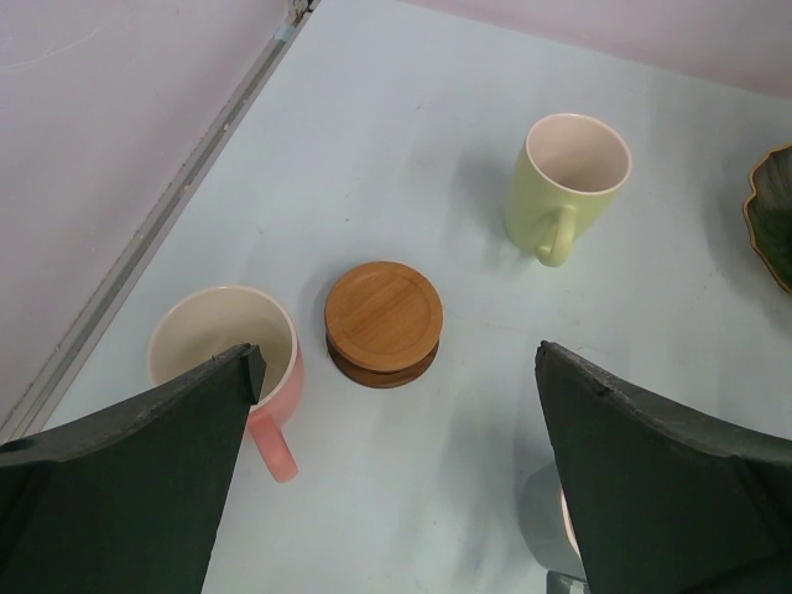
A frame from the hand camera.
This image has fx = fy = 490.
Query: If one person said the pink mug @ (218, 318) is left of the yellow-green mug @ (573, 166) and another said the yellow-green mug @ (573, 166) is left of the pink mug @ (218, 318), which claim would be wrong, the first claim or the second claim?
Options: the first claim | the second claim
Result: the second claim
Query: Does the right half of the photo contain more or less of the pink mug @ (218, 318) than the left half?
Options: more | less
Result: less
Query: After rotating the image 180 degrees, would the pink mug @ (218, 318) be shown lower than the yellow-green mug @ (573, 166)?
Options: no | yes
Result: no
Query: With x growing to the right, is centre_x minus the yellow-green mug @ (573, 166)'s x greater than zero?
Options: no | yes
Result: no
